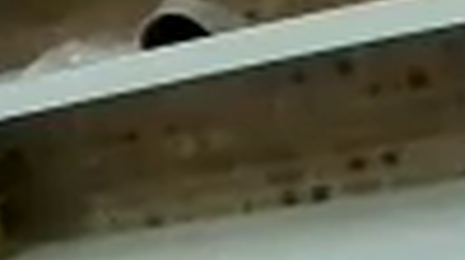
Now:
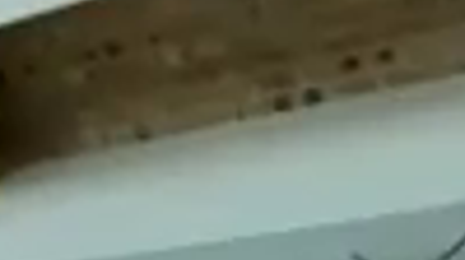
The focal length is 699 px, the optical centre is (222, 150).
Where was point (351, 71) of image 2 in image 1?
[357, 171]
